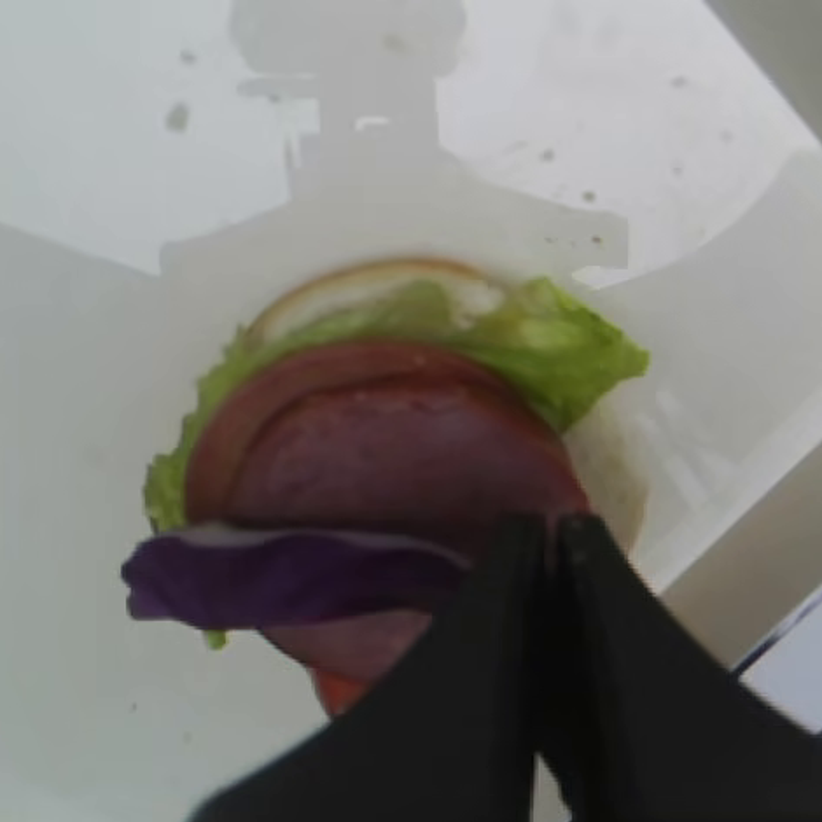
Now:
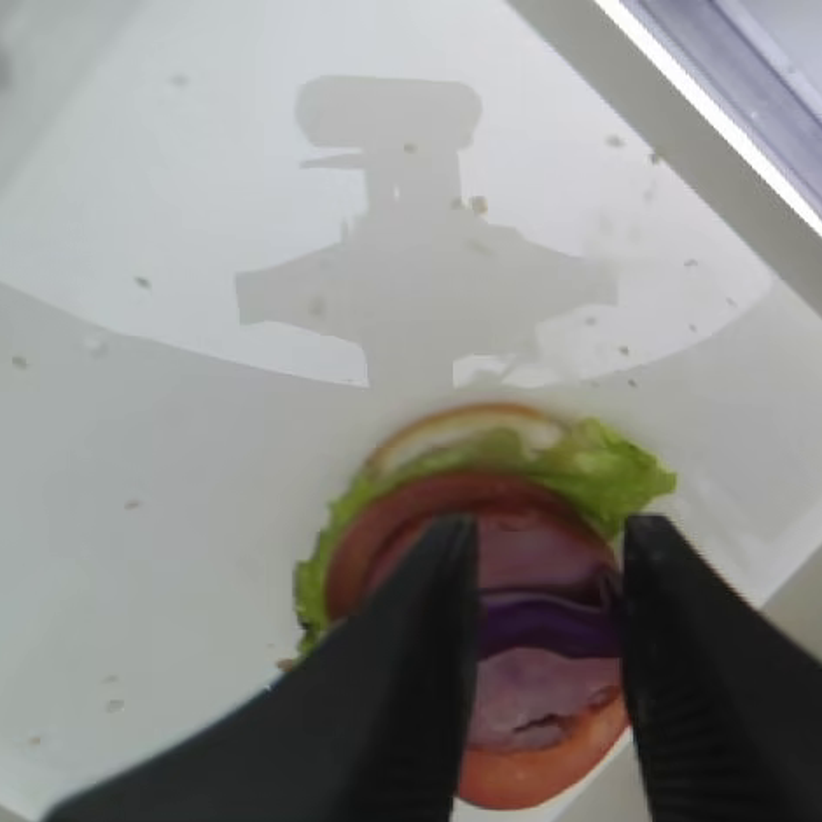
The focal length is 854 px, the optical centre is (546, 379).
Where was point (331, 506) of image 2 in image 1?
[199, 383]
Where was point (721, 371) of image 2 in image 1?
[710, 230]
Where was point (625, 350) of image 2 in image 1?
[590, 196]
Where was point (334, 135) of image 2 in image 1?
out of view
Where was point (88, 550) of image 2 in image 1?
out of view
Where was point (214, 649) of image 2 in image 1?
[61, 565]
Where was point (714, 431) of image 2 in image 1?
[697, 307]
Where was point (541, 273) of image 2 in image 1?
[481, 84]
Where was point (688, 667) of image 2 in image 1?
on the gripper
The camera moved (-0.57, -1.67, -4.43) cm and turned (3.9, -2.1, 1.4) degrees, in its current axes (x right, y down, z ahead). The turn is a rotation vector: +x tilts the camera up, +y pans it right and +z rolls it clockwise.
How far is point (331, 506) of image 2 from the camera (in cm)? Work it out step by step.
Same point in image 1: (199, 383)
Lens distortion: small
With the camera's turn undone = (199, 383) rotated by (-3.9, 2.1, -1.4) degrees = (235, 449)
Disparity in x = 235 - 331 = -96 px
Pixels from centre = 235 - 546 = -311 px
Depth = (focal length · move right - pixels from centre · move ahead) / disparity = (854 · (-0.57) - (-311) · (-4.43)) / (-96) = (-486.78 - 1377.73) / (-96) = -1864.51 / (-96) = 19.4 cm
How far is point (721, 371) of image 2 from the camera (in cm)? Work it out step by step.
Same point in image 1: (710, 230)
Lens distortion: small
With the camera's turn undone = (710, 230) rotated by (-3.9, 2.1, -1.4) degrees = (738, 284)
Disparity in y = 284 - 371 = -87 px
Pixels from centre = 284 - 379 = -95 px
Depth = (focal length · move down - pixels from centre · move ahead) / disparity = (854 · (-1.67) - (-95) · (-4.43)) / (-87) = (-1426.18 - 420.85) / (-87) = -1847.03 / (-87) = 21.2 cm
